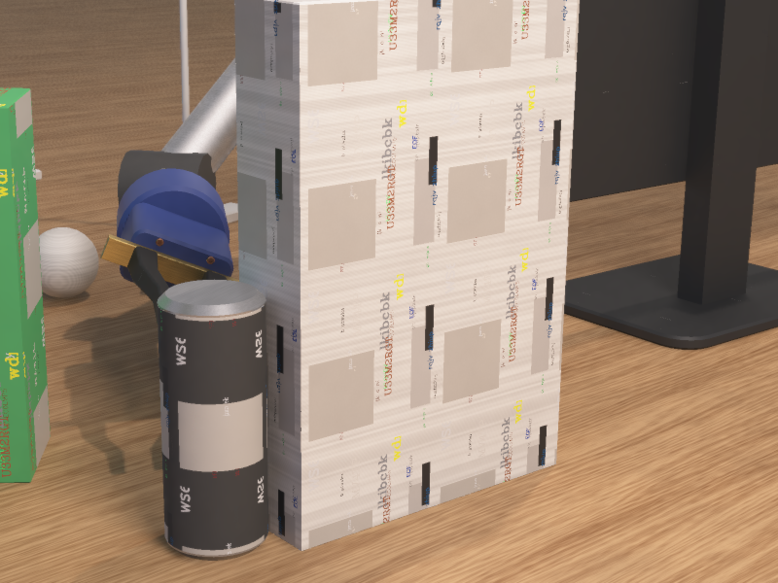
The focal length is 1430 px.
Q: What's the distance from my viewpoint to pixel <2, 453>? Use cm.
A: 80.0 cm, roughly.
Q: Guess how far the ball at pixel <67, 262> is from the lens. Use cm.
A: The depth is 112.4 cm.
Q: What distance separates the can at pixel <214, 418> from the camera? Use cm.
A: 69.3 cm or so.
Q: From where this photo was taken, how far away is pixel <418, 494>? Use cm.
A: Roughly 77.3 cm.
